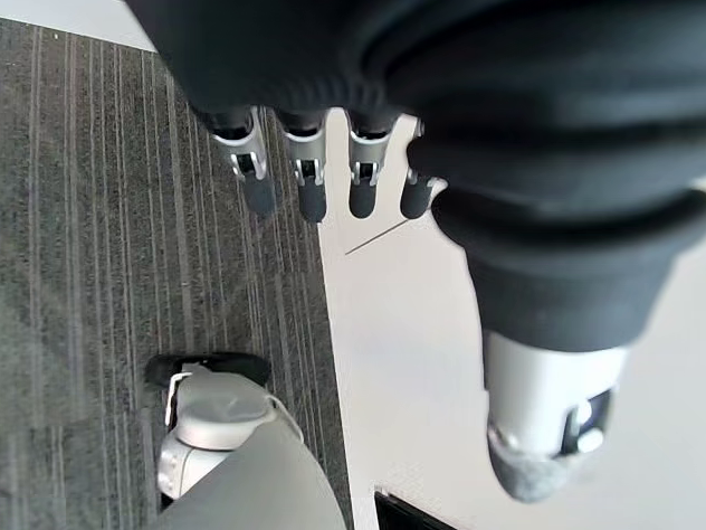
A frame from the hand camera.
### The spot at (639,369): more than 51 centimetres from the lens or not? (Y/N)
N

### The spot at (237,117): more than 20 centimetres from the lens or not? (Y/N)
N

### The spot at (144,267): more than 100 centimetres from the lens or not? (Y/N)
N

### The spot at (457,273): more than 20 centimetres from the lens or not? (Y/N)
Y

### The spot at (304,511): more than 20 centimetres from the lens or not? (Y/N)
N

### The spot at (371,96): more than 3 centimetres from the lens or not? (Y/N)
Y

